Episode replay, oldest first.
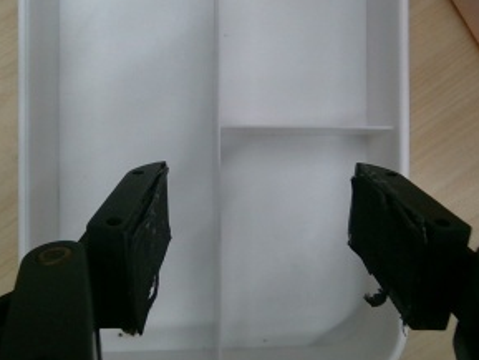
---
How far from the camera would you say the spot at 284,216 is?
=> That's 17.5 centimeters.
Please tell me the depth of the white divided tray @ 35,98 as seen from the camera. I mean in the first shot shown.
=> I'd estimate 15.6 centimeters.
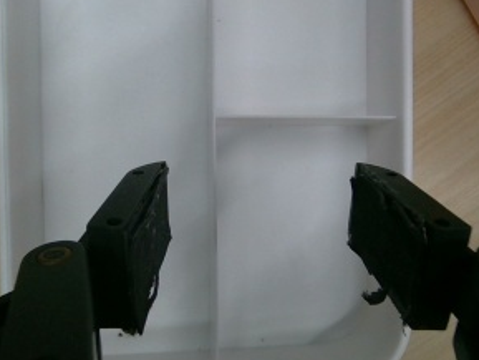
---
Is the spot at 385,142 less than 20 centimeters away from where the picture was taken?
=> yes
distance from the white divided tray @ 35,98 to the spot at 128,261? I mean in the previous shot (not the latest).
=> About 12.1 centimeters, straight-line.
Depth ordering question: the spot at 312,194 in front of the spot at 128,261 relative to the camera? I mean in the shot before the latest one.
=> no
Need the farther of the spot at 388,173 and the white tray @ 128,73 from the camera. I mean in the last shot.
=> That's the white tray @ 128,73.
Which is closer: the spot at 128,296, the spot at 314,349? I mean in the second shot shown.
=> Pretty sure it's the spot at 128,296.
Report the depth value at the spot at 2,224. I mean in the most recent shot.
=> It's about 12.6 centimeters away.
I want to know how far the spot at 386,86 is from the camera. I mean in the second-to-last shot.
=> Its depth is about 16.6 centimeters.
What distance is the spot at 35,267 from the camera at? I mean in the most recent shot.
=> The depth is 6.3 centimeters.
